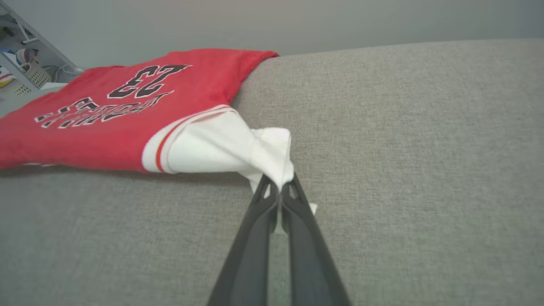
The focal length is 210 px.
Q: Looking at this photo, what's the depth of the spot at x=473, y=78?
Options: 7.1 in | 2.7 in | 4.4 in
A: 7.1 in
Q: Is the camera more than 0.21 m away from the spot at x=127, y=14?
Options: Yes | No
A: Yes
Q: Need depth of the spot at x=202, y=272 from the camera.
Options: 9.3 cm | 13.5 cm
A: 13.5 cm
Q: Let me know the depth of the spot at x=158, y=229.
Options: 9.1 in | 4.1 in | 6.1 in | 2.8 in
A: 6.1 in
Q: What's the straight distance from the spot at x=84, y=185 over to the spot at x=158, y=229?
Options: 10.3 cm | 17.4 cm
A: 10.3 cm
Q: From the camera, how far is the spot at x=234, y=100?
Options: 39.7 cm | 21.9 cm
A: 21.9 cm
